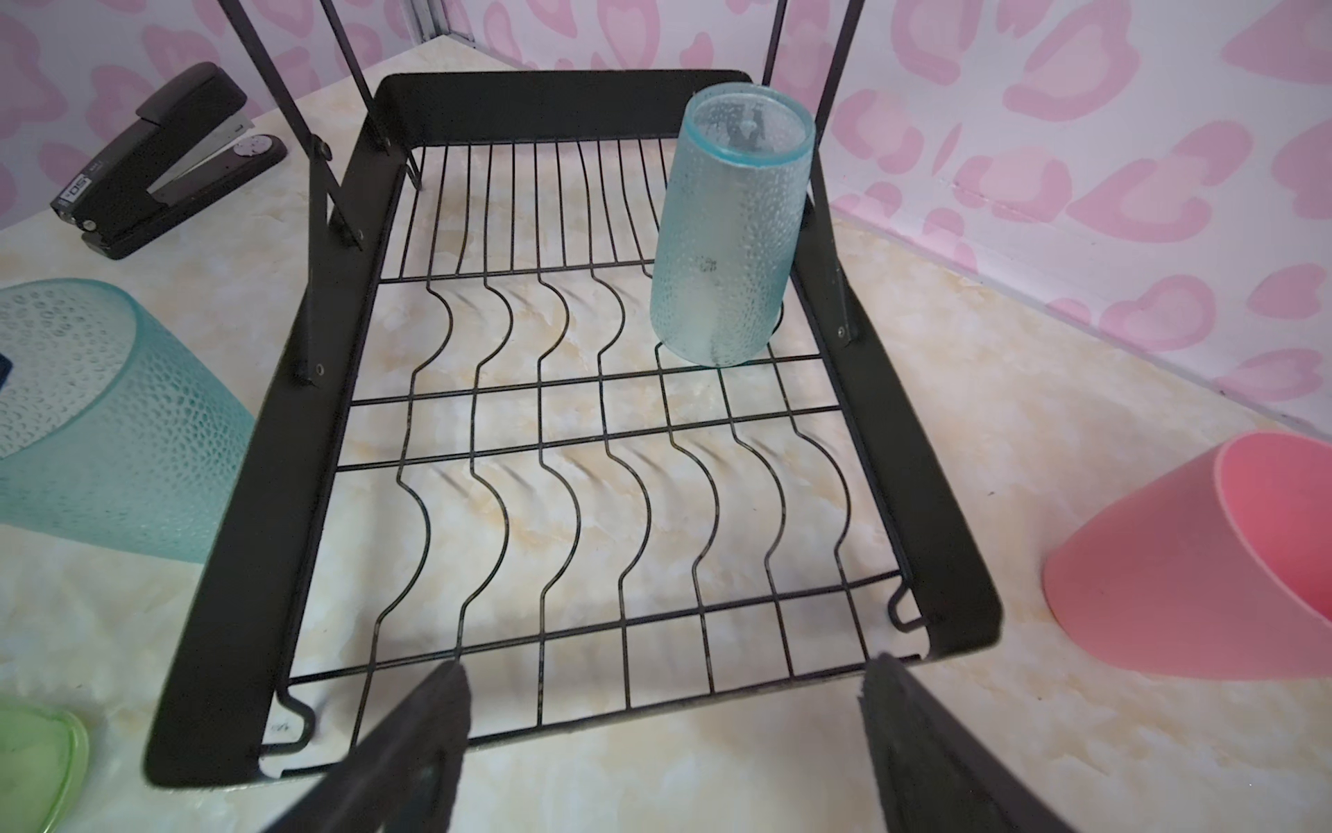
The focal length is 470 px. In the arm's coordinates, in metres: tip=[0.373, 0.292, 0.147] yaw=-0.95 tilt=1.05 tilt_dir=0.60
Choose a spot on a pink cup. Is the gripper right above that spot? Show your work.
Pink cup: at (1190, 579)
Going straight down, the gripper lands at: (646, 719)
Offset right in the picture ≈ 0.202 m
Offset up in the picture ≈ 0.037 m
Picture right, in the arm's axes = (cos(yaw), sin(yaw)) = (cos(-0.95), sin(-0.95)) = (0.582, -0.813)
Picture up, in the arm's axes = (-sin(yaw), cos(yaw)) = (0.813, 0.582)
Move = offset right × picture right + offset up × picture up = 0.202 × (0.582, -0.813) + 0.037 × (0.813, 0.582) = (0.148, -0.143) m
Goal = tip + move = (0.373, 0.292) + (0.148, -0.143) = (0.521, 0.149) m
Length of the move = √(0.148² + (-0.143)²) = 0.206 m
Lined up (within 0.02 m)? 0.206 ≥ 0.02, so no
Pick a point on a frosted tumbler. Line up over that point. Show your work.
Frosted tumbler: at (732, 209)
Going straight down, the gripper lands at: (646, 719)
Offset right in the picture ≈ 0.035 m
Offset up in the picture ≈ 0.174 m
Picture right, in the arm's axes = (cos(yaw), sin(yaw)) = (cos(-0.95), sin(-0.95)) = (0.582, -0.813)
Picture up, in the arm's axes = (-sin(yaw), cos(yaw)) = (0.813, 0.582)
Move = offset right × picture right + offset up × picture up = 0.035 × (0.582, -0.813) + 0.174 × (0.813, 0.582) = (0.162, 0.073) m
Goal = tip + move = (0.373, 0.292) + (0.162, 0.073) = (0.535, 0.365) m
Length of the move = √(0.162² + 0.073²) = 0.178 m
Lined up already (within 0.02 m)? 0.178 ≥ 0.02, so no
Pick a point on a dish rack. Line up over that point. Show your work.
Dish rack: at (631, 527)
Going straight down, the gripper lands at: (646, 719)
Offset right in the picture ≈ -0.008 m
Offset up in the picture ≈ 0.076 m
Picture right, in the arm's axes = (cos(yaw), sin(yaw)) = (cos(-0.95), sin(-0.95)) = (0.582, -0.813)
Picture up, in the arm's axes = (-sin(yaw), cos(yaw)) = (0.813, 0.582)
Move = offset right × picture right + offset up × picture up = -0.008 × (0.582, -0.813) + 0.076 × (0.813, 0.582) = (0.057, 0.051) m
Goal = tip + move = (0.373, 0.292) + (0.057, 0.051) = (0.430, 0.343) m
Length of the move = √(0.057² + 0.051²) = 0.076 m
Lined up already (within 0.02 m)? 0.076 ≥ 0.02, so no
